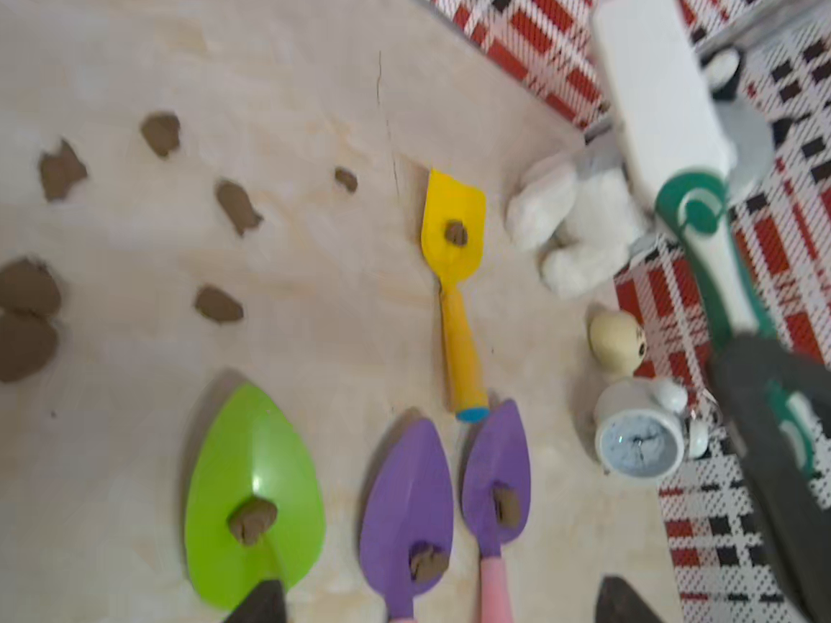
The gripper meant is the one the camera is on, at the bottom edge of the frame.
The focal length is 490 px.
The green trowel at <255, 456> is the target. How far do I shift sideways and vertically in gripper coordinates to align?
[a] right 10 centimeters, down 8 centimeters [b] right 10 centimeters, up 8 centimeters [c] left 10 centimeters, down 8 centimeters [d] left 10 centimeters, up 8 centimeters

c

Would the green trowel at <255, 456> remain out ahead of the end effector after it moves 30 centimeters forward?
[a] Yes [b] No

b

